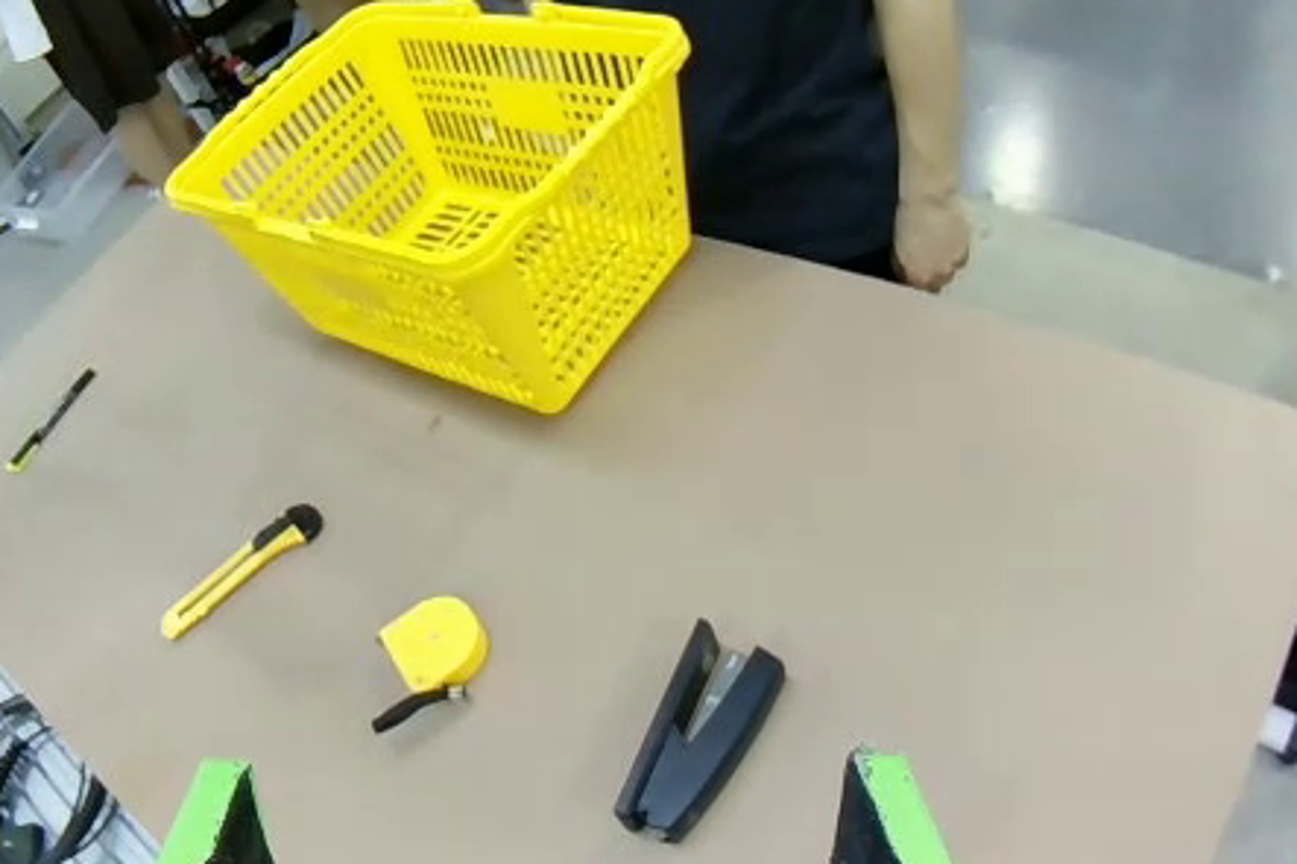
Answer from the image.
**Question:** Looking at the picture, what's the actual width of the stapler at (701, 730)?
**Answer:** 0.050 metres.

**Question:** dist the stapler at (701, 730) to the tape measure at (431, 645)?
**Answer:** 0.184 metres.

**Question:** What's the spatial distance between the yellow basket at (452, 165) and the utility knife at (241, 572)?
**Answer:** 0.415 metres.

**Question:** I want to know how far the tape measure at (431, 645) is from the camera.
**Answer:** 0.638 metres.

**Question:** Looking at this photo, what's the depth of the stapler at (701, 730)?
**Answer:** 0.536 metres.

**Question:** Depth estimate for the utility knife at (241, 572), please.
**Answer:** 0.749 metres.

